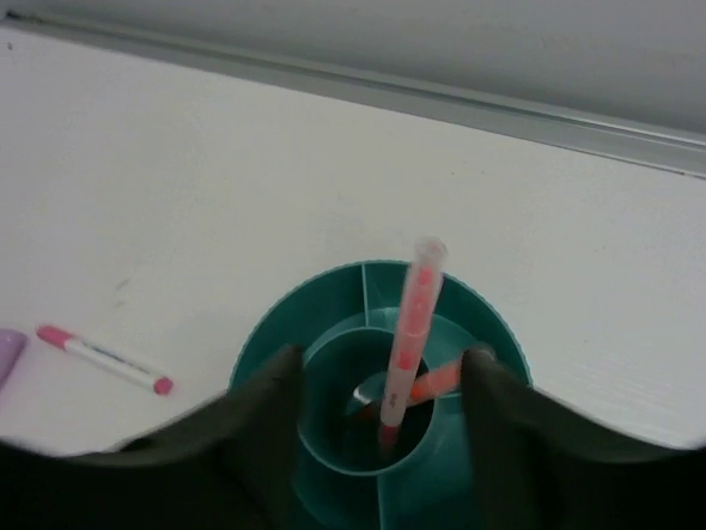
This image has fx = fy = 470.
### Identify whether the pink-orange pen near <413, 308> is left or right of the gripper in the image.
Right, no doubt.

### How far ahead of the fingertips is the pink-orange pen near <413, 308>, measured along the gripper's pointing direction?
23 mm more.

